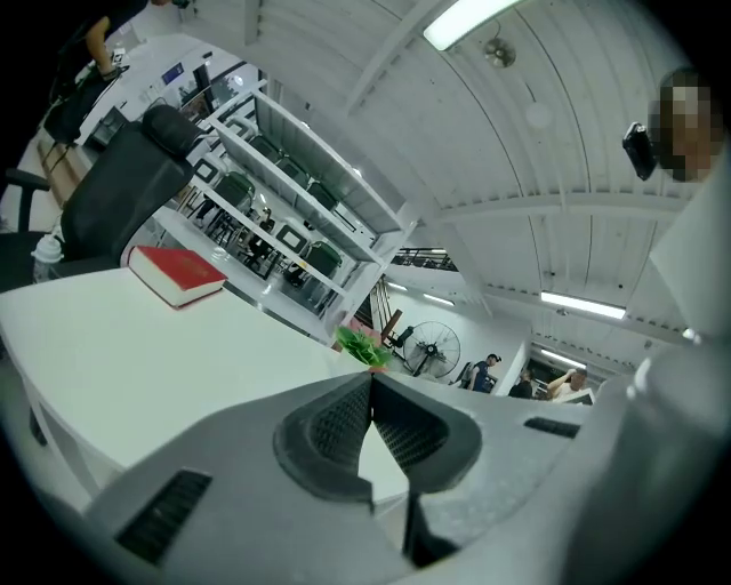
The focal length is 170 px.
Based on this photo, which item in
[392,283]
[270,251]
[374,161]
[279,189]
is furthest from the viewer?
[392,283]

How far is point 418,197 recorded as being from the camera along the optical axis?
221.0cm

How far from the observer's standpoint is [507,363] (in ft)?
9.482

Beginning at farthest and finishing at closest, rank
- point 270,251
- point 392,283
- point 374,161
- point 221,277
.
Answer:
1. point 392,283
2. point 270,251
3. point 374,161
4. point 221,277

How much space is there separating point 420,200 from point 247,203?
2.109 metres

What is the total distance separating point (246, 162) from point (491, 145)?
7.444 ft

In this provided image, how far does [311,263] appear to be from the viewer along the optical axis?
54.44 inches

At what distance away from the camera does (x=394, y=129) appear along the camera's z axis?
159.7 cm

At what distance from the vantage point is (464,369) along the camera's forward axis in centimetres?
346.4

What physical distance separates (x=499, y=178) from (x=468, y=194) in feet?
1.566

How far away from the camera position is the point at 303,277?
4884 mm

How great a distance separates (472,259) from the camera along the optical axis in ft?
9.598

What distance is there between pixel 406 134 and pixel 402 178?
0.589 meters

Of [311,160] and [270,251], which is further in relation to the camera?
[270,251]

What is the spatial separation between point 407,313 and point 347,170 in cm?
497.7

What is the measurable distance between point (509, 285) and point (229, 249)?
19.758ft

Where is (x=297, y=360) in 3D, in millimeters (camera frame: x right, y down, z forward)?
(-199, 203, 441)

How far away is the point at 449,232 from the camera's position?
2.561 m

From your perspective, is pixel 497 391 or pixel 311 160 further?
pixel 497 391

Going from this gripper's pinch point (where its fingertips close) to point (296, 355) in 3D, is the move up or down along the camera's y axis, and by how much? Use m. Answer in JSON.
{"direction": "down", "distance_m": 0.146}

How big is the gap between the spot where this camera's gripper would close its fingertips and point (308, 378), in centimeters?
36.9

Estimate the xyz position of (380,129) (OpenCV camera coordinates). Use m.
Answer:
(0.153, -1.963, 1.681)

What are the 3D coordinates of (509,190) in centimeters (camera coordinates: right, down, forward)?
(153.6, -106.5, 140.6)

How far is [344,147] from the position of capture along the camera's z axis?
6.849 feet

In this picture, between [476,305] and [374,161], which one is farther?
[476,305]

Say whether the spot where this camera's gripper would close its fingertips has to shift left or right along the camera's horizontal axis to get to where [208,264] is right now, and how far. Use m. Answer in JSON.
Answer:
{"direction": "left", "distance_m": 0.525}

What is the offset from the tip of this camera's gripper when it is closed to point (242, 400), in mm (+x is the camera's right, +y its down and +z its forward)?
(-197, 116, 88)
